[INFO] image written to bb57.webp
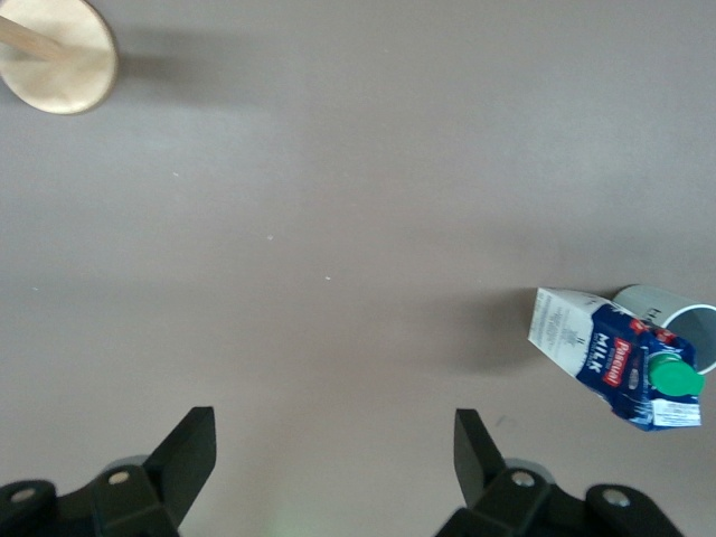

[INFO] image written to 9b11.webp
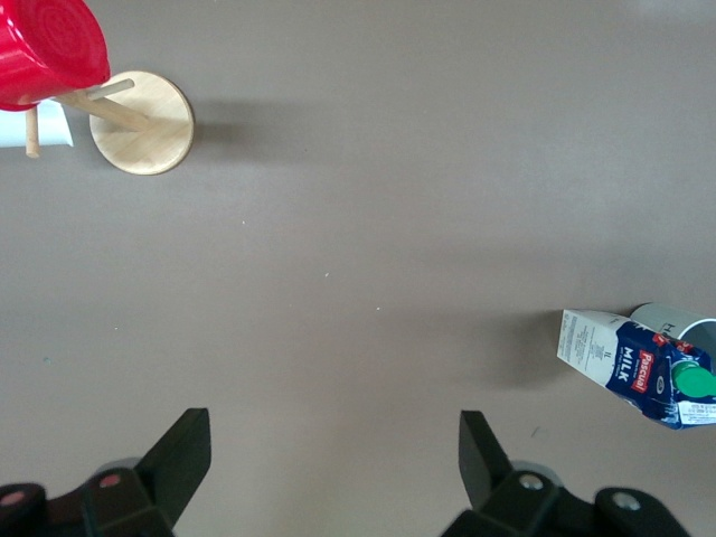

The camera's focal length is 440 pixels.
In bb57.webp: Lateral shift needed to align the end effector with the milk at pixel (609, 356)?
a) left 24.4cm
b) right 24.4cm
b)
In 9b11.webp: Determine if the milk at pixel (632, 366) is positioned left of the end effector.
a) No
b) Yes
a)
